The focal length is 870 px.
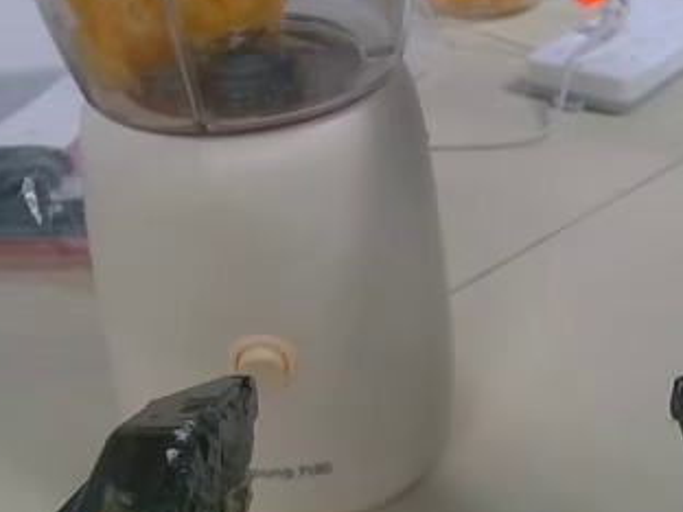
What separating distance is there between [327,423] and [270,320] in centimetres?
4.4

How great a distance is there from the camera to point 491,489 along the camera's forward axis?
311 mm

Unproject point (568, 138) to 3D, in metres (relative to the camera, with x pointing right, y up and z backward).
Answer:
(0.144, 0.074, -0.554)

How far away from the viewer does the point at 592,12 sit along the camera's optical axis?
0.755 metres

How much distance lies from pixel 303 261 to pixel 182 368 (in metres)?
0.054

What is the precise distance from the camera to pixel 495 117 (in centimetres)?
59.4

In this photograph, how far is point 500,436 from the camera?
33.5cm

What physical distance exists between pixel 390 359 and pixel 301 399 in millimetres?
34

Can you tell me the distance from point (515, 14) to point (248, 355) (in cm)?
57.6

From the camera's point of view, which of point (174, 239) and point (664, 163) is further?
point (664, 163)

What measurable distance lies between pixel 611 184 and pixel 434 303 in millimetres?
234

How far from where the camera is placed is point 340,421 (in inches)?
11.31

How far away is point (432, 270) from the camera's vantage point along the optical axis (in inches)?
12.03

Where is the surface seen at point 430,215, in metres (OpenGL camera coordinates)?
(0.031, 0.014, -0.300)

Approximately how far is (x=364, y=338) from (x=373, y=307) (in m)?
0.011

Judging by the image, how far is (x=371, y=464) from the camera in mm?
301

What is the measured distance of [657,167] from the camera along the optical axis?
0.513 m

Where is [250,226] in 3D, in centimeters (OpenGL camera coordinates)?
(-2.6, 0.8, -25.4)

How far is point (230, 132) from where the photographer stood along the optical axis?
251mm

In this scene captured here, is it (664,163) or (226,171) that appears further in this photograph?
(664,163)
